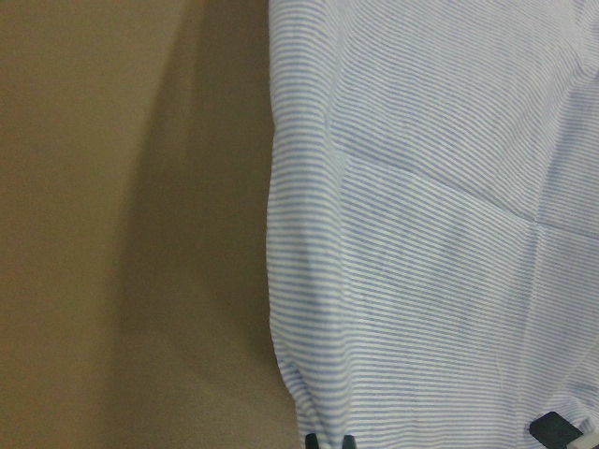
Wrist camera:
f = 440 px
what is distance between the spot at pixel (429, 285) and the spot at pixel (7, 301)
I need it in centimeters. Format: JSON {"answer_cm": 18.9}
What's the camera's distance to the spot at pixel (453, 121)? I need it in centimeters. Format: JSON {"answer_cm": 22.5}
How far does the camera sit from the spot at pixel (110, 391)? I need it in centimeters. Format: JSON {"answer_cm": 18.0}
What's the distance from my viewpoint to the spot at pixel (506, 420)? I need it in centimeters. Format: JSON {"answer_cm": 26.7}
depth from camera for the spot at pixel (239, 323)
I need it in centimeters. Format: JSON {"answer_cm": 19.9}
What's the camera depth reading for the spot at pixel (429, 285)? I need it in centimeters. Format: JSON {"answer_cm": 22.8}
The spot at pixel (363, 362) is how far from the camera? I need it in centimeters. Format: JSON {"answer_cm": 21.0}
